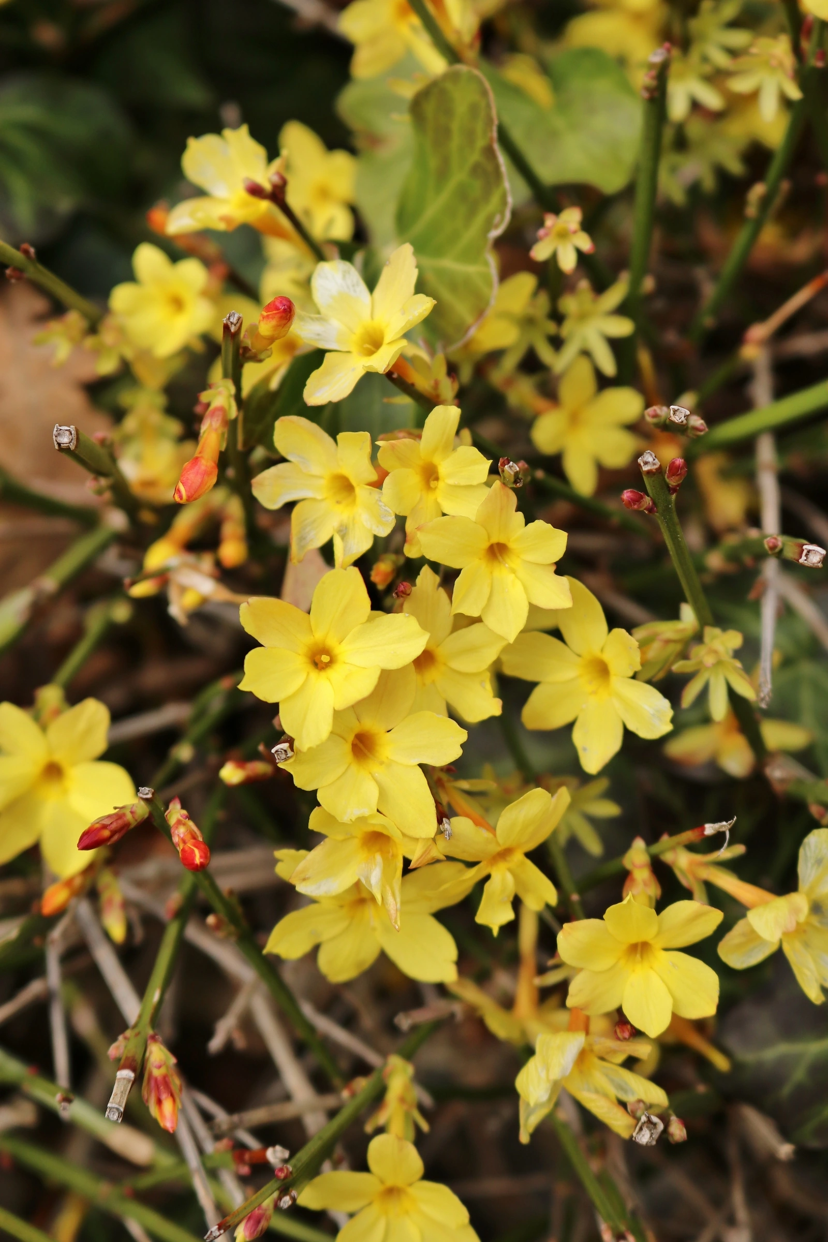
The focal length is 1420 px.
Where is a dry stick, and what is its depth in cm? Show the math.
Position in the image: (766, 523)
Edges: (764, 346), (769, 702)
Size in the image = √((769 − 764)² + (702 − 346)²) = 356 px
Actual size ≈ 6.4 cm
Distance = focal length × actual size / size in the image = 1420 × 6.4 / 356 = 25.5 cm
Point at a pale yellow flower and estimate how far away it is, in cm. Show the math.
Position in the image: (586, 682)
Edges: (539, 632), (640, 737)
Size in the image = √((640 − 539)² + (737 − 632)²) = 146 px
Actual size ≈ 2.0 cm
Distance = focal length × actual size / size in the image = 1420 × 2.0 / 146 = 19.5 cm
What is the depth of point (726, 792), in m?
0.26
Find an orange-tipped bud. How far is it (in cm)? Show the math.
Position in the image: (162, 1084)
Edges: (153, 1032), (169, 1133)
Size in the image = √((169 − 153)² + (1133 − 1032)²) = 102 px
Actual size ≈ 1.3 cm
Distance = focal length × actual size / size in the image = 1420 × 1.3 / 102 = 18.1 cm
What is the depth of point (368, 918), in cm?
20.2
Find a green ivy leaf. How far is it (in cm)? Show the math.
Position in the image: (455, 199)
Edges: (452, 343), (457, 65)
Size in the image = √((457 − 452)² + (343 − 65)²) = 278 px
Actual size ≈ 4.4 cm
Distance = focal length × actual size / size in the image = 1420 × 4.4 / 278 = 22.5 cm
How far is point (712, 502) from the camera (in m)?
0.27
